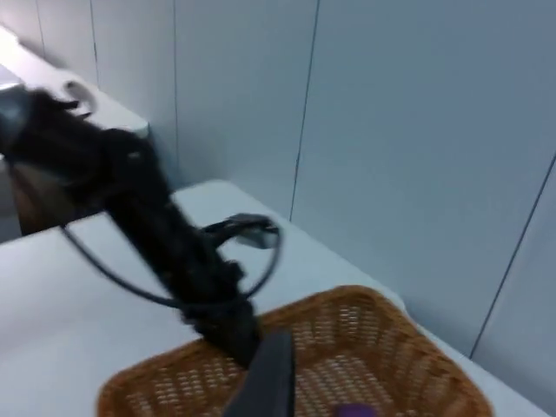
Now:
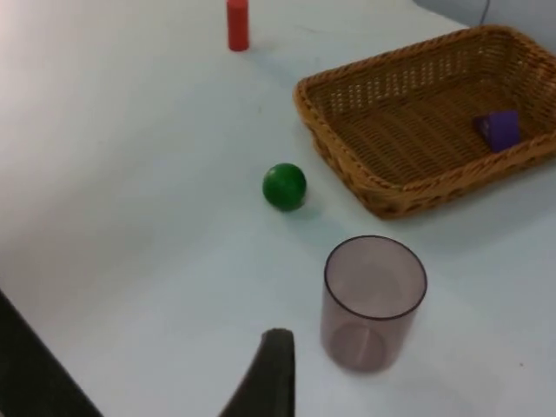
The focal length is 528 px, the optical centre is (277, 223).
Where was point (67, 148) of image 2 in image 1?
out of view
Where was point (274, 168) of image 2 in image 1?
out of view
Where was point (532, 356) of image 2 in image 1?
out of view
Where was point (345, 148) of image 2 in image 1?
out of view
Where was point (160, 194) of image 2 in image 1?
out of view
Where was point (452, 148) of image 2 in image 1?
out of view
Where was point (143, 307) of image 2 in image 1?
out of view
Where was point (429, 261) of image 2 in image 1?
out of view
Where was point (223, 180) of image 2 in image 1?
out of view
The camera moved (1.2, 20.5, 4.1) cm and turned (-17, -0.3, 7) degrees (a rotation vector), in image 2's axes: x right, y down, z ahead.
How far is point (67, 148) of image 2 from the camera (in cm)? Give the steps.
Match in image 1: out of view, so can't triangulate
Estimated depth ≈ 58.6 cm
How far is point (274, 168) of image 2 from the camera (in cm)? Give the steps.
Match in image 1: out of view, so can't triangulate
Estimated depth ≈ 51.2 cm
